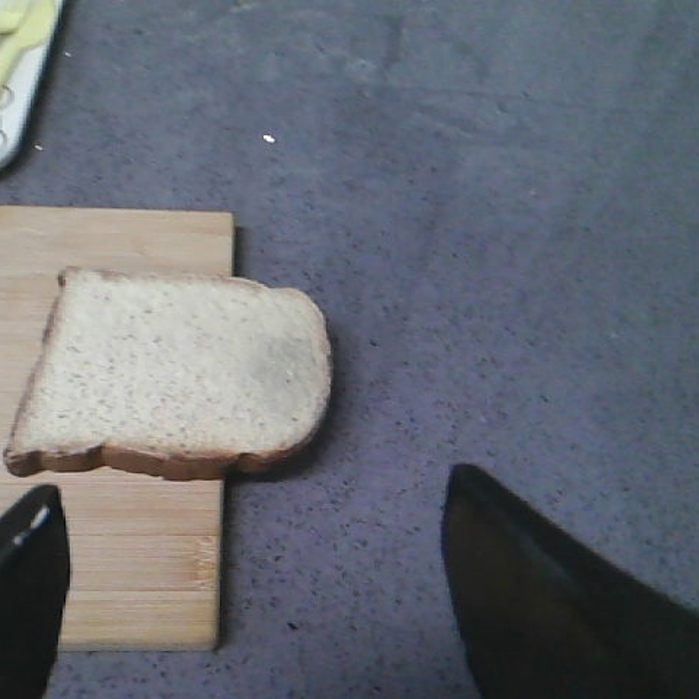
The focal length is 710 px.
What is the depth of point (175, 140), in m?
0.480
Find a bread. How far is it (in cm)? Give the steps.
Location: (179, 377)
Edge pixels: (33, 370), (329, 379)
Size in the image = √((329 - 33)² + (379 - 370)²) = 296 px
True size ≈ 13.5 cm
Distance = focal length × true size / size in the image = 710 × 13.5 / 296 = 32.4 cm
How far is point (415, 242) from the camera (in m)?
0.428
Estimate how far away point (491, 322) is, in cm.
39.3
